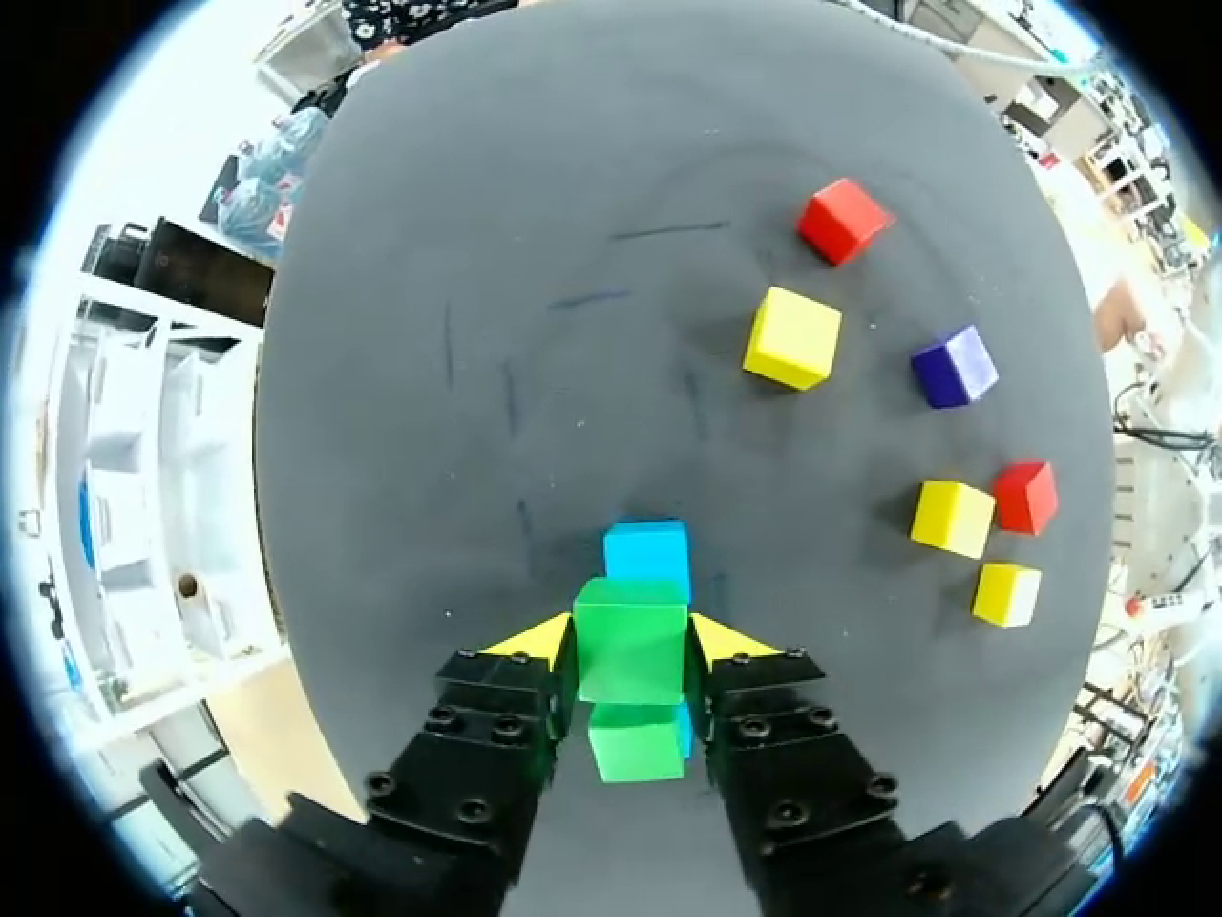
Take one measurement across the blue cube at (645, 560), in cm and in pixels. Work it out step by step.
Actual span ≈ 3.1 cm
Endpoints: (604, 560), (688, 560)
Span in pixels = 688 − 604 = 84 px
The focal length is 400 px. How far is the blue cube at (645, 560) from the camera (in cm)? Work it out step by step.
Distance = focal length × actual span / span in pixels = 400 × 3.1 / 84 = 14.8 cm
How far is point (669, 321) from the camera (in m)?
0.175
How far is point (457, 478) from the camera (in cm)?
18.3
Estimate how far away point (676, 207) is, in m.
0.174
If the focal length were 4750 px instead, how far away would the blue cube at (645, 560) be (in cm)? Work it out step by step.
Distance = focal length × actual span / span in pixels = 4750 × 3.1 / 84 = 175.3 cm
